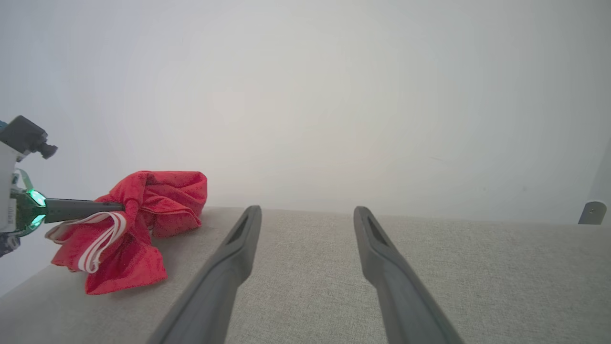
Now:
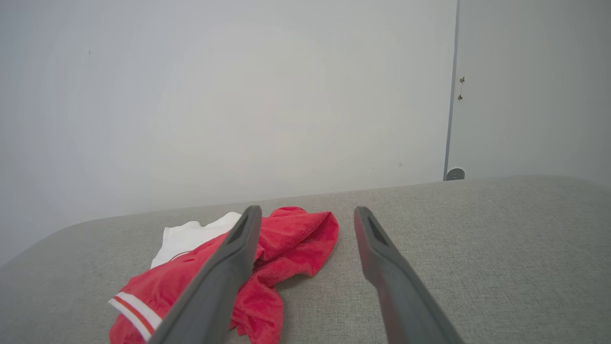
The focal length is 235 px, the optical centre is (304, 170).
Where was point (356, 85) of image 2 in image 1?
[486, 80]
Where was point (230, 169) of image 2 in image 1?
[305, 166]
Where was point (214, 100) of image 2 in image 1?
[300, 88]
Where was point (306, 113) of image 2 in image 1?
[408, 111]
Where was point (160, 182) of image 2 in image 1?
[232, 170]
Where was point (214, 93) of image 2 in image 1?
[301, 80]
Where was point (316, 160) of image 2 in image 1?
[409, 169]
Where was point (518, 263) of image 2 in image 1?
out of view
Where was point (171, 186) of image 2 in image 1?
[242, 176]
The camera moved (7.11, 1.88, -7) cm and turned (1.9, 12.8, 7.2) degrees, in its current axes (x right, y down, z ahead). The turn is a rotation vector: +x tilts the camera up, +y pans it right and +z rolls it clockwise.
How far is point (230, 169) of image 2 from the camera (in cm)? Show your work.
In image 1: (305, 166)
Lens distortion: small
Corrected for the turn = (305, 166) rotated by (-1.9, -12.8, -7.2) degrees = (252, 177)
Shift in x = 252 − 230 = 22 px
Pixels from centre = 252 − 304 = -52 px
Depth = (focal length × move right − pixels from centre × move ahead) / shift = (235 × 7.11 − (-52) × (-7)) / 22 = (1670.85 − 364) / 22 = 1306.85 / 22 = 59.4 cm
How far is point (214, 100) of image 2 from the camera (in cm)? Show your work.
In image 1: (300, 88)
Lens distortion: small
Corrected for the turn = (300, 88) rotated by (-1.9, -12.8, -7.2) degrees = (237, 99)
Shift in x = 237 − 214 = 23 px
Pixels from centre = 237 − 304 = -67 px
Depth = (focal length × move right − pixels from centre × move ahead) / shift = (235 × 7.11 − (-67) × (-7)) / 23 = (1670.85 − 469) / 23 = 1201.85 / 23 = 52.3 cm
